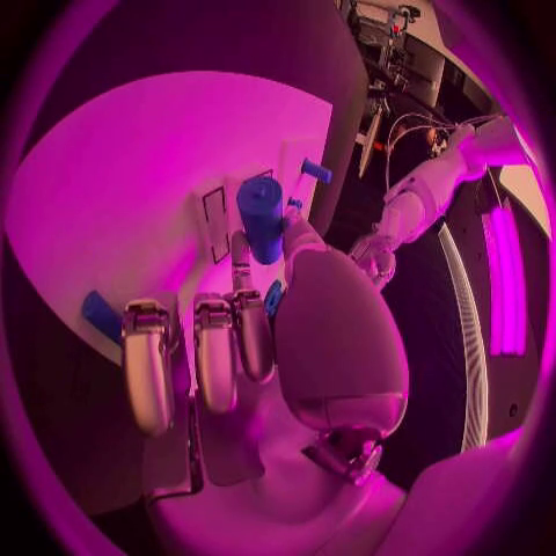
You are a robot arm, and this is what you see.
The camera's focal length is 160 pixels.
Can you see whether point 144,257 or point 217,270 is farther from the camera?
point 217,270
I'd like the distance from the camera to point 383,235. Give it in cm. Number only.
29.0
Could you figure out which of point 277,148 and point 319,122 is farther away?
point 319,122
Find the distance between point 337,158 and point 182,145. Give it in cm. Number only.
44.0
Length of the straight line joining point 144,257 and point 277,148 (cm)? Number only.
15.8
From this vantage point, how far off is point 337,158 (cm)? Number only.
37.7
